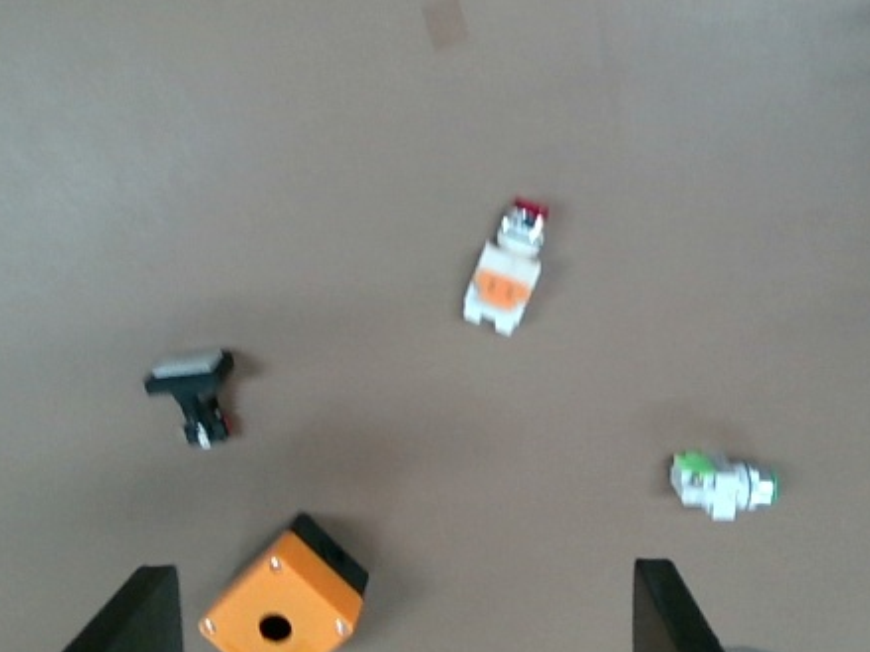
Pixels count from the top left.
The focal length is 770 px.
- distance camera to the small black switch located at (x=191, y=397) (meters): 0.50
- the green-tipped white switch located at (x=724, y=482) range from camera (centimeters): 49
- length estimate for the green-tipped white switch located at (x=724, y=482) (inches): 3
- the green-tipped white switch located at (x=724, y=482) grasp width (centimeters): 4
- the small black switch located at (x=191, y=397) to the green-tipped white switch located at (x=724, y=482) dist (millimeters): 347
